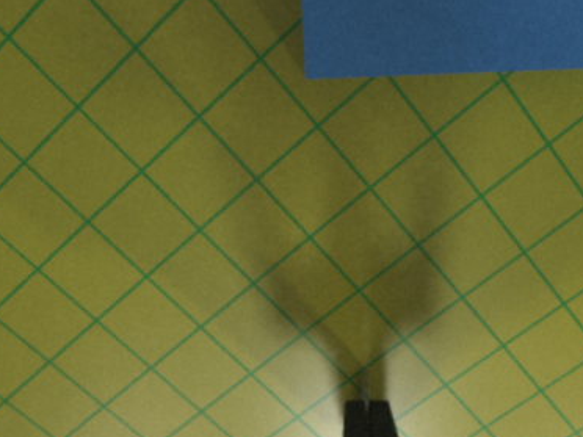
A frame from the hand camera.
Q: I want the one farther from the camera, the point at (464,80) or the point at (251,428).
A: The point at (251,428)
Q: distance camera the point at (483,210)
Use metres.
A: 0.142m
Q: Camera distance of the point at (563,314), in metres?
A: 0.149m
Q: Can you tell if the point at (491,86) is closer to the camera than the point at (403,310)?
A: Yes
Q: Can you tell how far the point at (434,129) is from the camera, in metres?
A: 0.136m
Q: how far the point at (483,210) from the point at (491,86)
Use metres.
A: 0.034m
